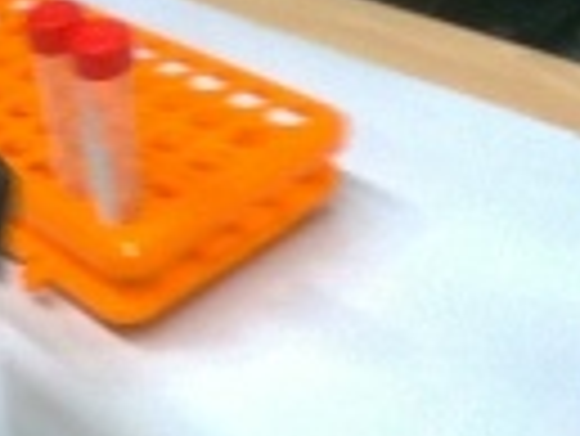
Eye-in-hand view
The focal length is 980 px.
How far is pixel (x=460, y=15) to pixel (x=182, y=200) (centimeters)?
143.8
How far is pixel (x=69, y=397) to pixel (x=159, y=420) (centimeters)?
3.5
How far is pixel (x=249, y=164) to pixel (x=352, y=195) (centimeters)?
7.7
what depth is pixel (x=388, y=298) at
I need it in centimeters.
38.0
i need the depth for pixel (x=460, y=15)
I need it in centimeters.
171.5
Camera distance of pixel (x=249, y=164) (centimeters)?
37.1
